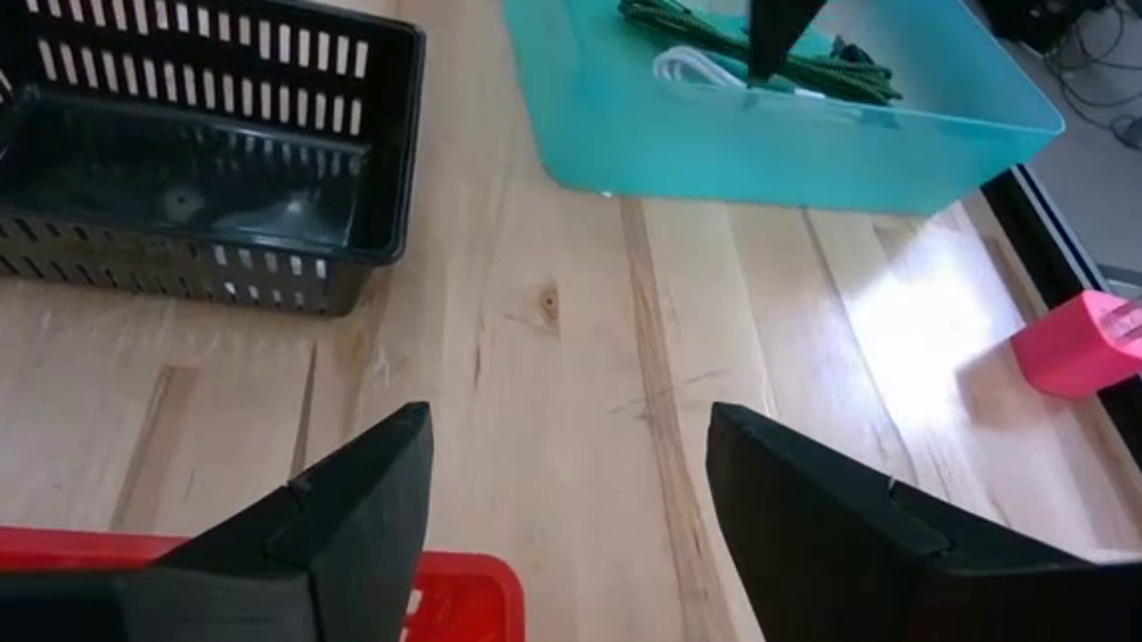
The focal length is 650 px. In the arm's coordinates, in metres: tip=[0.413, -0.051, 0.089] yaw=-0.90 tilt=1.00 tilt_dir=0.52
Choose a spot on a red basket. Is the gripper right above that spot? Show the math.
Red basket: pixel (466, 615)
Spot straight below the gripper: (479, 586)
Gap right in the image ≈ -0.009 m
Gap up in the image ≈ -0.017 m
Image right, in the arm's axes = (cos(yaw), sin(yaw)) = (cos(-0.90), sin(-0.90)) = (0.622, -0.783)
Image up, in the arm's axes = (-sin(yaw), cos(yaw)) = (0.783, 0.622)
Move = gap right × image right + gap up × image up = -0.009 × (0.622, -0.783) + (-0.017) × (0.783, 0.622) = (-0.019, -0.004) m
New position = tip + move = (0.413, -0.051) + (-0.019, -0.004) = (0.394, -0.055) m
Distance to move = √((-0.019)² + (-0.004)²) = 0.019 m
Lined up (within 0.02 m)? 0.019 < 0.02, so yes
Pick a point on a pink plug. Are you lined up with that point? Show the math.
Pink plug: pixel (1093, 342)
Spot straight below the gripper: (479, 586)
Gap right in the image ≈ 0.262 m
Gap up in the image ≈ 0.108 m
Image right, in the arm's axes = (cos(yaw), sin(yaw)) = (cos(-0.90), sin(-0.90)) = (0.622, -0.783)
Image up, in the arm's axes = (-sin(yaw), cos(yaw)) = (0.783, 0.622)
Move = gap right × image right + gap up × image up = 0.262 × (0.622, -0.783) + 0.108 × (0.783, 0.622) = (0.248, -0.138) m
New position = tip + move = (0.413, -0.051) + (0.248, -0.138) = (0.661, -0.189) m
Distance to move = √(0.248² + (-0.138)²) = 0.284 m
Lined up (within 0.02 m)? 0.284 ≥ 0.02, so no
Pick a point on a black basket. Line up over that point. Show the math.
Black basket: pixel (156, 124)
Spot straight below the gripper: (479, 586)
Gap right in the image ≈ -0.135 m
Gap up in the image ≈ 0.160 m
Image right, in the arm's axes = (cos(yaw), sin(yaw)) = (cos(-0.90), sin(-0.90)) = (0.622, -0.783)
Image up, in the arm's axes = (-sin(yaw), cos(yaw)) = (0.783, 0.622)
Move = gap right × image right + gap up × image up = -0.135 × (0.622, -0.783) + 0.160 × (0.783, 0.622) = (0.041, 0.205) m
New position = tip + move = (0.413, -0.051) + (0.041, 0.205) = (0.454, 0.154) m
Distance to move = √(0.041² + 0.205²) = 0.209 m
Lined up already (within 0.02 m)? 0.209 ≥ 0.02, so no
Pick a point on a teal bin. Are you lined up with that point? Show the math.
Teal bin: pixel (637, 134)
Spot straight below the gripper: (479, 586)
Gap right in the image ≈ 0.053 m
Gap up in the image ≈ 0.173 m
Image right, in the arm's axes = (cos(yaw), sin(yaw)) = (cos(-0.90), sin(-0.90)) = (0.622, -0.783)
Image up, in the arm's axes = (-sin(yaw), cos(yaw)) = (0.783, 0.622)
Move = gap right × image right + gap up × image up = 0.053 × (0.622, -0.783) + 0.173 × (0.783, 0.622) = (0.168, 0.066) m
New position = tip + move = (0.413, -0.051) + (0.168, 0.066) = (0.581, 0.015) m
Distance to move = √(0.168² + 0.066²) = 0.180 m
Lined up (within 0.02 m)? 0.180 ≥ 0.02, so no
